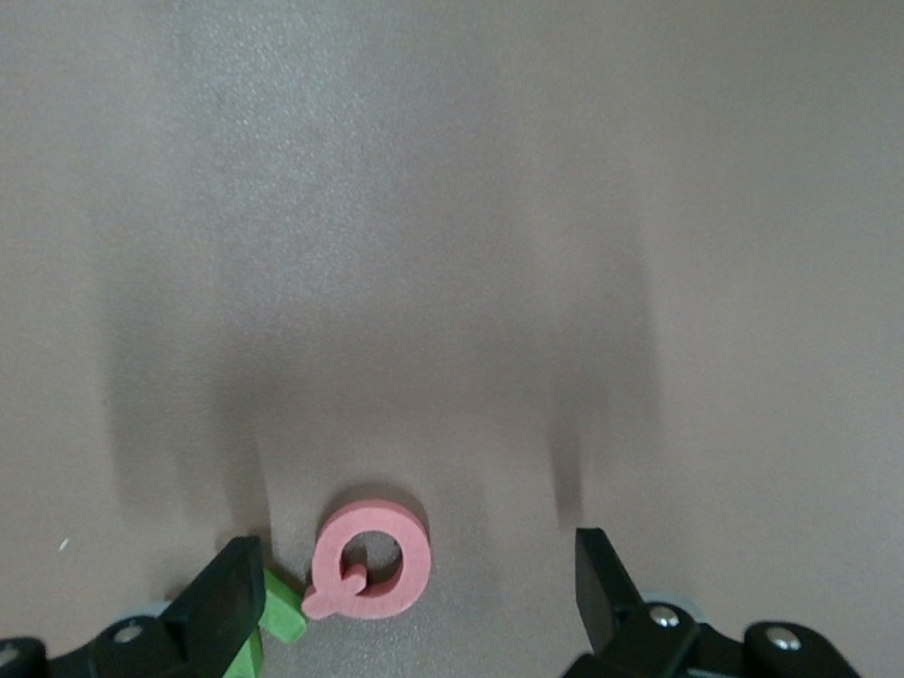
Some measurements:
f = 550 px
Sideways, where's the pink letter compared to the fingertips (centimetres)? 2 left
